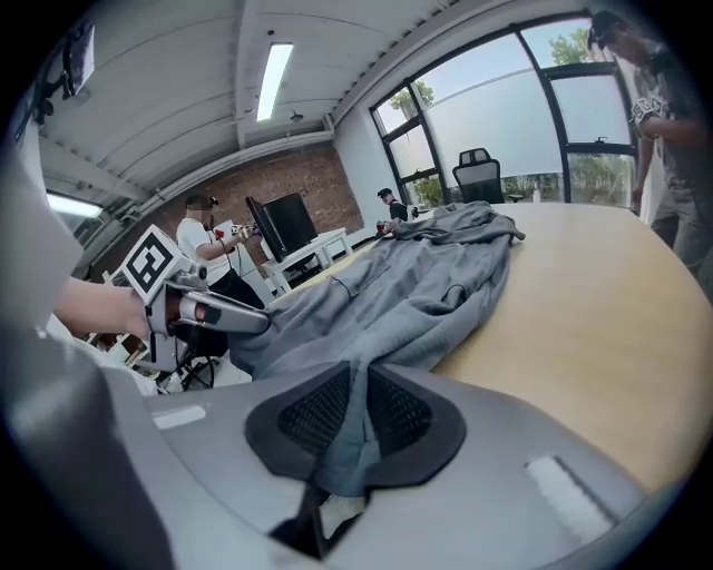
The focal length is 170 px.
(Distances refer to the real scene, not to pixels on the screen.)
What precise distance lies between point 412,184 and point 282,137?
2.653 metres

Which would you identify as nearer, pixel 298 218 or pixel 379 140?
pixel 298 218

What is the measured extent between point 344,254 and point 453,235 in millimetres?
3368

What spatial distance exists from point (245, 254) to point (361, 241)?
2.452m

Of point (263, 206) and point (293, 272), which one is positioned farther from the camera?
point (293, 272)

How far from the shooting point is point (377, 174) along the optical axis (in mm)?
2760

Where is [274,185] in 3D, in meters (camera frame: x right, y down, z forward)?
(-1.629, -1.761, 2.658)

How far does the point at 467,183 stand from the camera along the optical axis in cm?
145.8

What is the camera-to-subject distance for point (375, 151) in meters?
2.472

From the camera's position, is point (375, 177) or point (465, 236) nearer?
point (465, 236)

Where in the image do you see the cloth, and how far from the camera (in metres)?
[423,290], 0.259 metres

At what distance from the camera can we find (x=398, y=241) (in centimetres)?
57.5

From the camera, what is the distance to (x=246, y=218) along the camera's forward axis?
8.311 feet

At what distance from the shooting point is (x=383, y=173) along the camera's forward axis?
104.22 inches

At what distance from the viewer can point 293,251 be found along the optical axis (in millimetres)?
1422

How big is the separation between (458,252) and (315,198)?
3430mm

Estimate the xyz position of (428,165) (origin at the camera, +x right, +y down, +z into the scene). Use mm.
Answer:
(1019, -1792, 2217)

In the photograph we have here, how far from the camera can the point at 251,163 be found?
2.325 m
